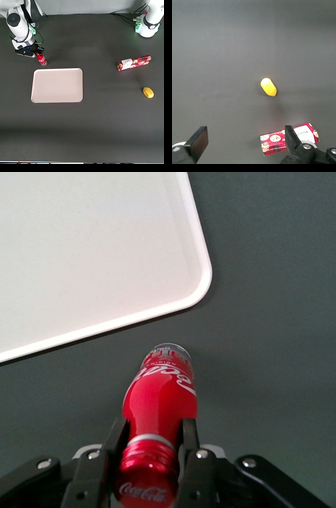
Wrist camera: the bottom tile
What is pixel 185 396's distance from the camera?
0.532 feet

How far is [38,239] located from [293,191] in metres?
0.26

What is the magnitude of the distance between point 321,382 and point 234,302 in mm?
135

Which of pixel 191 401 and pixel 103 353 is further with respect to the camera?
pixel 103 353

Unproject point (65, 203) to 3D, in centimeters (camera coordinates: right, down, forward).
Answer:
(-10.0, -13.4, 26.2)

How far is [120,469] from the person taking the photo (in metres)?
0.11

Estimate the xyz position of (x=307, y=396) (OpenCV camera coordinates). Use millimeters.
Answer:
(157, 63, 302)

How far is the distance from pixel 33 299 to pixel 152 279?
126mm

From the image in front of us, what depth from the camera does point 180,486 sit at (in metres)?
0.08

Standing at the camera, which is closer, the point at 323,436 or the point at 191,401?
the point at 191,401

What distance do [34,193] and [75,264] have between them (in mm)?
76

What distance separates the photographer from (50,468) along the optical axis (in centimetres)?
10.3

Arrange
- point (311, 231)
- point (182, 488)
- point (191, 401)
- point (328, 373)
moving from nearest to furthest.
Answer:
point (182, 488) < point (191, 401) < point (311, 231) < point (328, 373)

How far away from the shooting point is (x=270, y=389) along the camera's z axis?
300 millimetres

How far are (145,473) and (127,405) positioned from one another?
0.05 meters

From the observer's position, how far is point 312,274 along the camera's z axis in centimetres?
27.7

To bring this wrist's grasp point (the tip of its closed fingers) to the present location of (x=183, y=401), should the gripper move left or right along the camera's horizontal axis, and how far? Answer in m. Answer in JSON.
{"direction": "right", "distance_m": 0.018}

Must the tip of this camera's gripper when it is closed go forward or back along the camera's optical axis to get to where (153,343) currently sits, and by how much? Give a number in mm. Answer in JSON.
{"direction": "forward", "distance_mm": 134}

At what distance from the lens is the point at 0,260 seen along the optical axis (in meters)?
0.27

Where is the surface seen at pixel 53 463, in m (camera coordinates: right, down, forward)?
(-0.045, 0.048, 0.105)

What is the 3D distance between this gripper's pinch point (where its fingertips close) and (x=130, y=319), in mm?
150

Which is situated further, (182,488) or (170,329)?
(170,329)

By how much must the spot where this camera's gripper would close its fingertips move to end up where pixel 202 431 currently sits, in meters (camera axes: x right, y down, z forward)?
(0.048, 0.051, 0.153)

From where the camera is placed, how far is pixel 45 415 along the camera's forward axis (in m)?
0.30

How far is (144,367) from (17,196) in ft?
0.70

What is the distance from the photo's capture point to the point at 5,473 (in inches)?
12.41

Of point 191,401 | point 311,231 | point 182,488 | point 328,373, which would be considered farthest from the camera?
point 328,373
